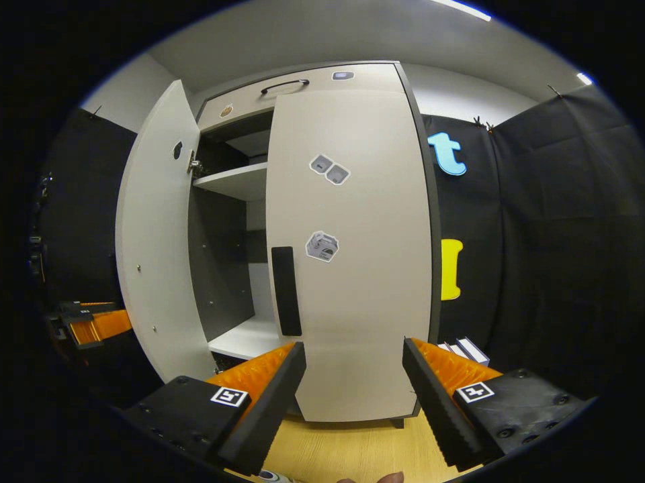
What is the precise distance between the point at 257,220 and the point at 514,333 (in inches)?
48.04

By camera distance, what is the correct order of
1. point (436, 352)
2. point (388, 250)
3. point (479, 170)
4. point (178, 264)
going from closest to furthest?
point (436, 352), point (388, 250), point (178, 264), point (479, 170)

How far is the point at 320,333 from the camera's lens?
31.0 centimetres

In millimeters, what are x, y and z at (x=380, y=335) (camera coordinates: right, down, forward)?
(87, 168, 297)

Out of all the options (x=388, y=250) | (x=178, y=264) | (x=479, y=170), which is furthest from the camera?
(x=479, y=170)

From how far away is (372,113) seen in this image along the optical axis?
0.312 meters

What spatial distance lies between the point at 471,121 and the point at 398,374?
1453mm

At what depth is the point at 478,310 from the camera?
2.557ft

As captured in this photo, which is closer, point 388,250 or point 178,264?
point 388,250

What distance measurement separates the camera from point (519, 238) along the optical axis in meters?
0.660

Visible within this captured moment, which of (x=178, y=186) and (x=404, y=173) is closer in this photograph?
(x=404, y=173)

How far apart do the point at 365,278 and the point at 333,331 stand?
10.9 cm

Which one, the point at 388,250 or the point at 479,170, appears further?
the point at 479,170

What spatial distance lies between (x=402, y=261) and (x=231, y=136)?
0.555 metres

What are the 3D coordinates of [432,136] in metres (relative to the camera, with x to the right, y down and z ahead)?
(0.525, -0.602, 0.848)

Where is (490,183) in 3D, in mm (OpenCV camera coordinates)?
(812, -338, 787)

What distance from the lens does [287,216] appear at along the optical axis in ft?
1.061

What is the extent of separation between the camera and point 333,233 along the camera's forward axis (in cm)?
31.1

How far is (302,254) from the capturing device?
1.038ft

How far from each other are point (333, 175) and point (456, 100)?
1.558m

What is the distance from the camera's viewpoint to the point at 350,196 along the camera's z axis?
1.017 feet

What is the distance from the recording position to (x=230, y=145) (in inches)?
22.59

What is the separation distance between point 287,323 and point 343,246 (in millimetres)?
151
